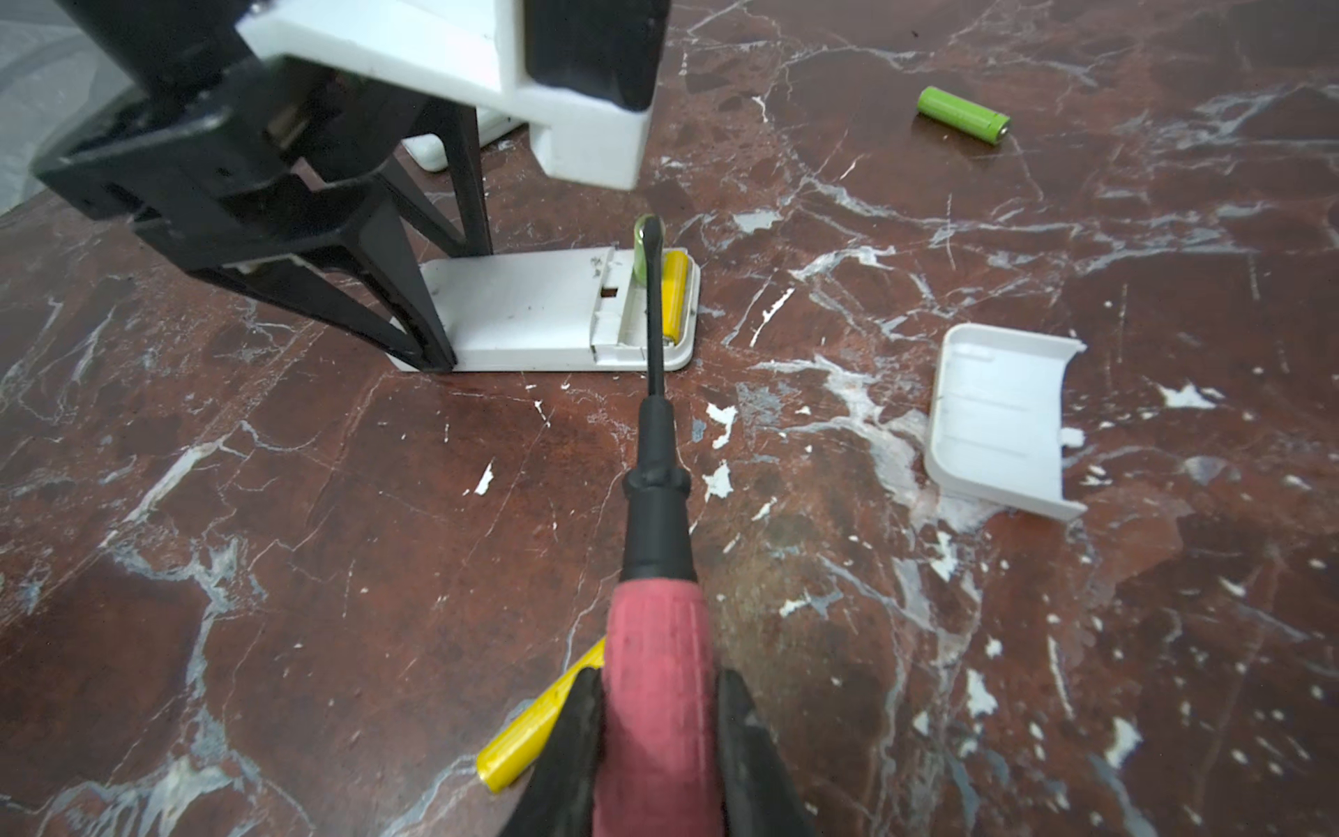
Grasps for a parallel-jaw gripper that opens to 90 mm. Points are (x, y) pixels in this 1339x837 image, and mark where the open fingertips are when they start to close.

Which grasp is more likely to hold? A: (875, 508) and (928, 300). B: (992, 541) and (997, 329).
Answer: B

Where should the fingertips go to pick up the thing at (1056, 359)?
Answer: [[889, 399], [979, 419]]

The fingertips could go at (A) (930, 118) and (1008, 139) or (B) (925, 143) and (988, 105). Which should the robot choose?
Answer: B

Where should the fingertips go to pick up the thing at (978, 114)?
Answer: [[899, 97], [1028, 153]]

